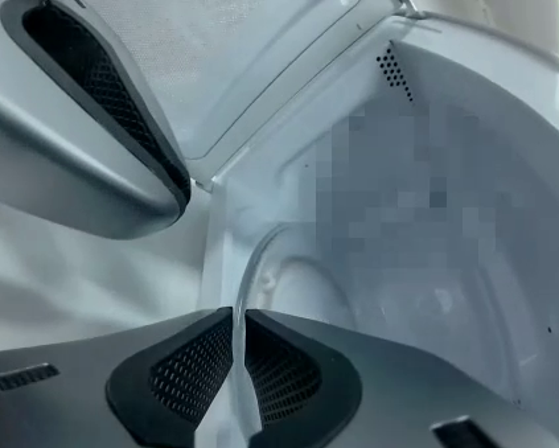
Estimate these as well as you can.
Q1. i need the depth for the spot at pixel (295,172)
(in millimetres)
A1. 214

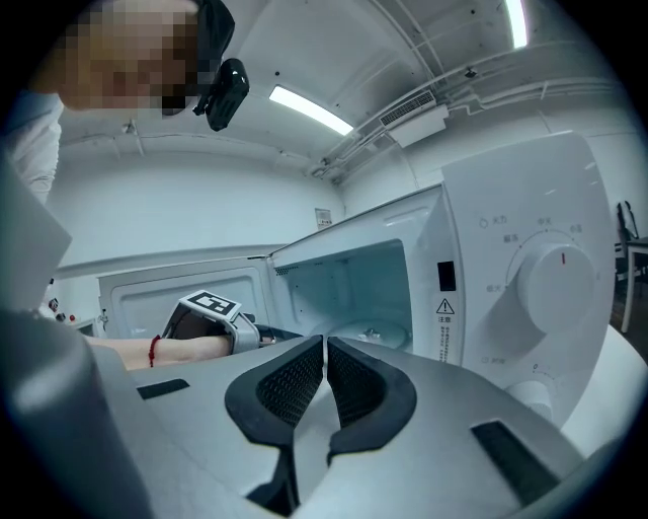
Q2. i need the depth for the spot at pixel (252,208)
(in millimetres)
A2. 2211

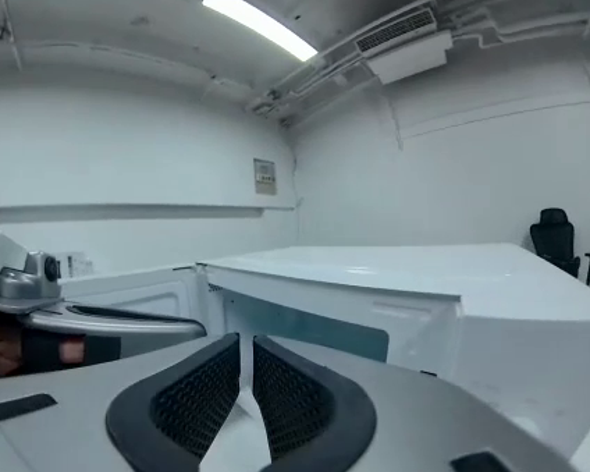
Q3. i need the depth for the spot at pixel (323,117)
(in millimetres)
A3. 3116

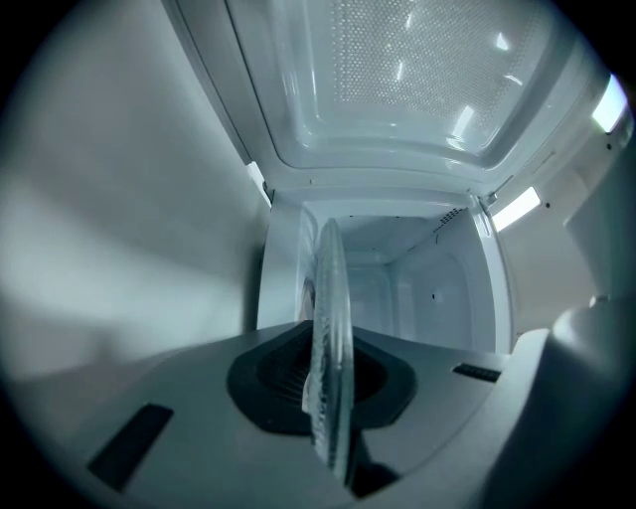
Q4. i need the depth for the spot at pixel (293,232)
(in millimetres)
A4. 125

